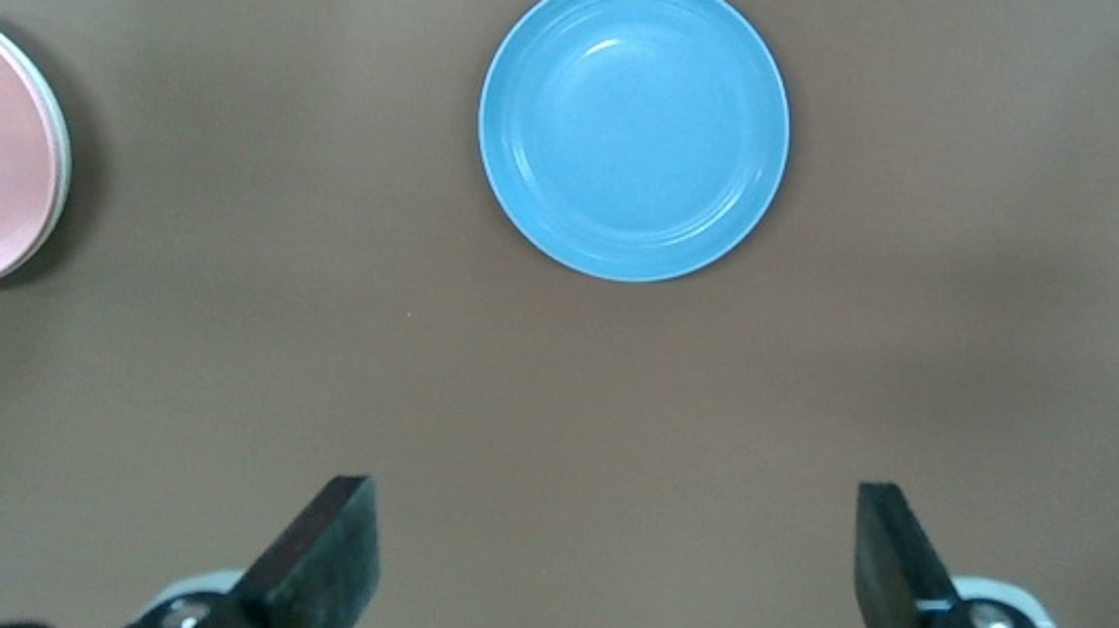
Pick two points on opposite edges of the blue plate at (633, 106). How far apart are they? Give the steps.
True size: about 20.0 cm
Edges: (481, 126), (787, 126)
Size in pixels = 787 - 481 = 306 px
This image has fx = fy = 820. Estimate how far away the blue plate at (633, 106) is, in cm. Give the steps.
Depth = focal length * true size / size in pixels = 820 * 20.0 / 306 = 53.6 cm
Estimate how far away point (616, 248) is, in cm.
55.4
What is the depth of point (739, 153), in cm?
54.5
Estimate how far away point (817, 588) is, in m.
0.609
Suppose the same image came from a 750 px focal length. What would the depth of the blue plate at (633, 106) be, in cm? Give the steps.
Depth = focal length * true size / size in pixels = 750 * 20.0 / 306 = 49.0 cm
